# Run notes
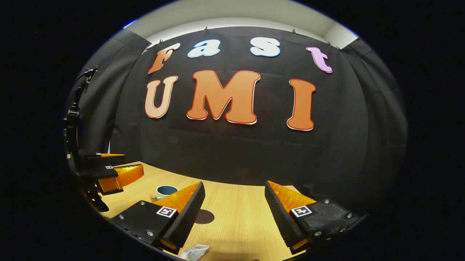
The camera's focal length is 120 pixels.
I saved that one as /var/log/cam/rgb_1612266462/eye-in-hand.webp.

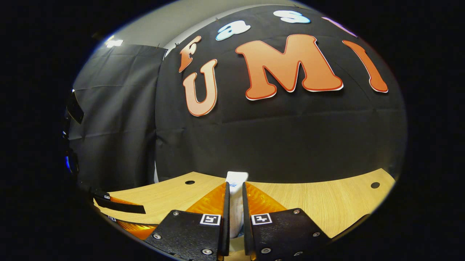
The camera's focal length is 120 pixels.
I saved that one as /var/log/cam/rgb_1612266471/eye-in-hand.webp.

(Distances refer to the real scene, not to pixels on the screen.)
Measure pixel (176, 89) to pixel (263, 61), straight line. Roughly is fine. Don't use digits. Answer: Five hundred eighty-four millimetres.
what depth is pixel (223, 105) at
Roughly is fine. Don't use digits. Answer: Four hundred sixty-one millimetres.
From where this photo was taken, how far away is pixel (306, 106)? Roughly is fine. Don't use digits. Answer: Two hundred ninety-eight millimetres.
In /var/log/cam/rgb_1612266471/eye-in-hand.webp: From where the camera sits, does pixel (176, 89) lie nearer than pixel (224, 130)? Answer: No.
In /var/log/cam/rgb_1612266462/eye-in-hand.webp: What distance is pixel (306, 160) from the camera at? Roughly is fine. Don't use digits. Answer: Four hundred ninety-four millimetres.
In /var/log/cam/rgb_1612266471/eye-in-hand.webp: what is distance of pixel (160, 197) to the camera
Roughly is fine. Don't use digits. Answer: Three hundred twenty millimetres.
